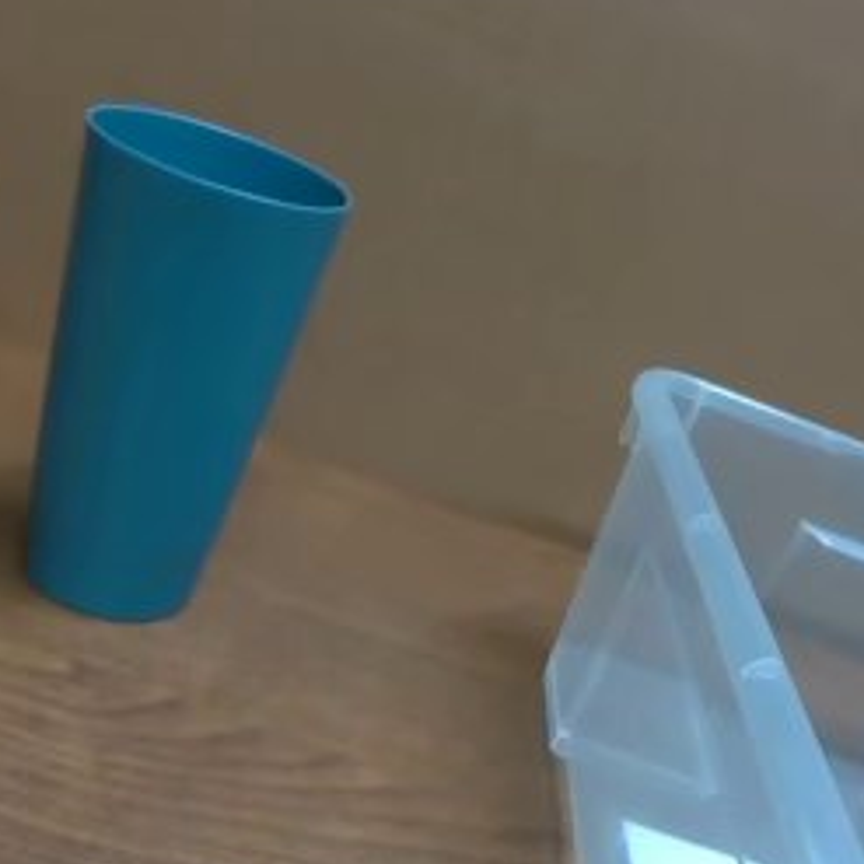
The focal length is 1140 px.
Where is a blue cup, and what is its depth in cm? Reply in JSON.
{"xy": [204, 232], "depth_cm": 34.0}
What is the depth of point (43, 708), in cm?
36.8
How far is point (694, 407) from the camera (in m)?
0.449
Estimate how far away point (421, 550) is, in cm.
55.7
